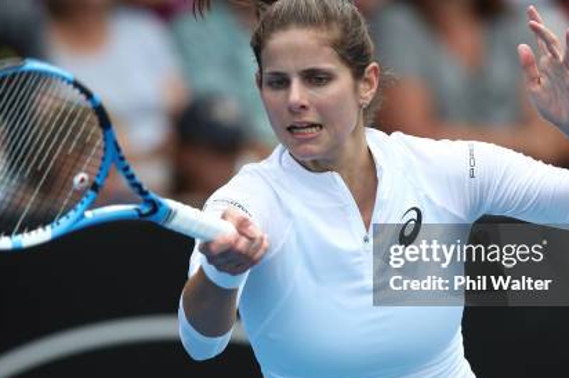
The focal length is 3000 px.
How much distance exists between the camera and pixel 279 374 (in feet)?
24.6

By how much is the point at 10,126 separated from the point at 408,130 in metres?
5.09

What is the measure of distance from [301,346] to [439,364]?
0.47 metres

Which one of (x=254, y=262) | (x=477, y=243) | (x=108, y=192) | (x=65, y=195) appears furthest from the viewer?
(x=108, y=192)

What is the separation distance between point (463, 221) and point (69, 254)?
3294mm

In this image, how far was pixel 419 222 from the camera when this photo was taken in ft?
25.2

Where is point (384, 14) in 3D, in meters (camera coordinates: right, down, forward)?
(0.45, -0.79, 13.59)

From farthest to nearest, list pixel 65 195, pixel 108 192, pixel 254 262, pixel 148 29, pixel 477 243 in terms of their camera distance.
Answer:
pixel 148 29 > pixel 108 192 > pixel 477 243 > pixel 65 195 > pixel 254 262

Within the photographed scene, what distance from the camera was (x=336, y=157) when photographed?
7.54 m

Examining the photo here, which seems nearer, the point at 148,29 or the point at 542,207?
the point at 542,207

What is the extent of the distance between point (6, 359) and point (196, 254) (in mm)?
3558

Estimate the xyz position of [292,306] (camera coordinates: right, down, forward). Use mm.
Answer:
(18, 286, 7267)

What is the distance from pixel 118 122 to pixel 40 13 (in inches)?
23.6

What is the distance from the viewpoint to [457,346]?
25.6 ft

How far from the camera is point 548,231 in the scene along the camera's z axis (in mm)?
9544

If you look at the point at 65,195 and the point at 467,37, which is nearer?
the point at 65,195

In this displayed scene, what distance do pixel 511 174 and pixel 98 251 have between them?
11.0 feet

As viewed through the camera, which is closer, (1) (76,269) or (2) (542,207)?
(2) (542,207)

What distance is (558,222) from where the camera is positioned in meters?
7.85

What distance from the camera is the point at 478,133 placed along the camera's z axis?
44.4ft

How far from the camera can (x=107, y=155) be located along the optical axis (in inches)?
290

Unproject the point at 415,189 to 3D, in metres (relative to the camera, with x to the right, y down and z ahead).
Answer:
(0.33, 0.00, 7.69)

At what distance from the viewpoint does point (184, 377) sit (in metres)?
10.9
